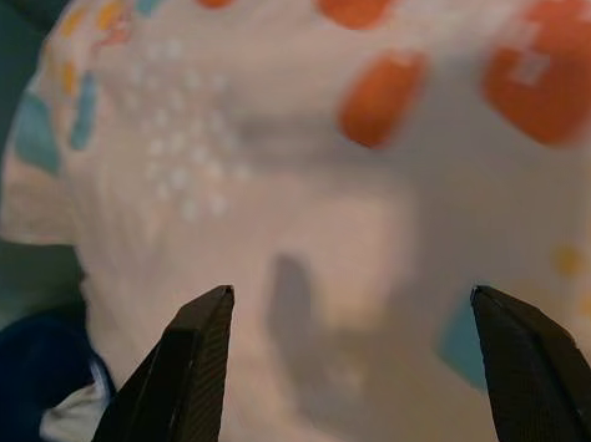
The additional distance from the camera to the spot at x=327, y=404, beyond the spot at x=531, y=377, is 11 centimetres.
The distance from the spot at x=166, y=387 to the spot at x=274, y=270 is 12 centimetres.
The spot at x=274, y=270 sits 19 centimetres from the camera.
